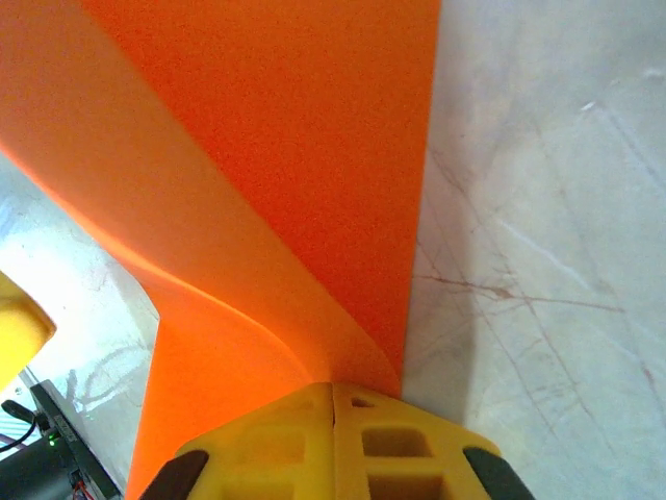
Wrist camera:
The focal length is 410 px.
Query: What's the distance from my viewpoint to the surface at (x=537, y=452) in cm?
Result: 6.4
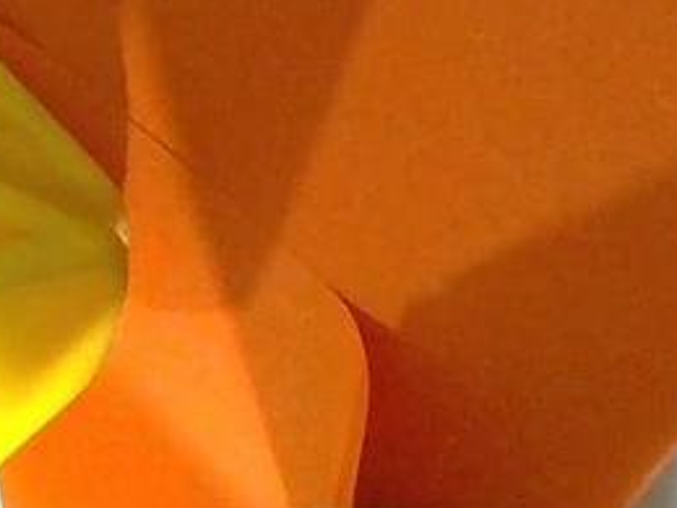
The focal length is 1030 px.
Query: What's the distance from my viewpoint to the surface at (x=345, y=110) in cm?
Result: 8.3
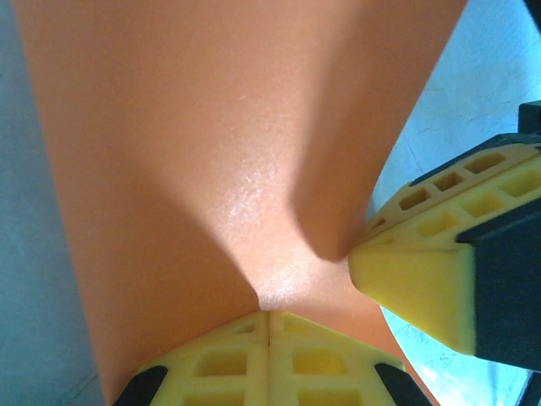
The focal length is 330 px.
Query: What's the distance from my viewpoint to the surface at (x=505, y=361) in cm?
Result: 8.6
